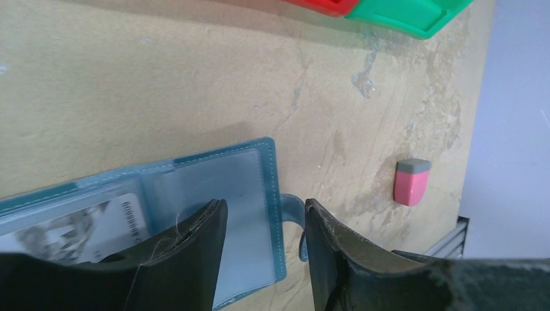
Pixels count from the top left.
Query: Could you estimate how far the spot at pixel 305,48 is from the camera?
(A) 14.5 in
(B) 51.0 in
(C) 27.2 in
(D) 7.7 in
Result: D
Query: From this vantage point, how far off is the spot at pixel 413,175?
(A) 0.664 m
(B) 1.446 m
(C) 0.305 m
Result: C
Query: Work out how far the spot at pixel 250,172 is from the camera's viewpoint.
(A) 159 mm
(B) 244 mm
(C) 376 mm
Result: A
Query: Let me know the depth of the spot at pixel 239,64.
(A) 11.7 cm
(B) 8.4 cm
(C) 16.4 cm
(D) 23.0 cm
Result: C
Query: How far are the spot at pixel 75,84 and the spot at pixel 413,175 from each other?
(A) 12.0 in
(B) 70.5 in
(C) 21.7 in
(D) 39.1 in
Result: A
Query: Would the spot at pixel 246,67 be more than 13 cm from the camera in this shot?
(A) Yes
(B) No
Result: A
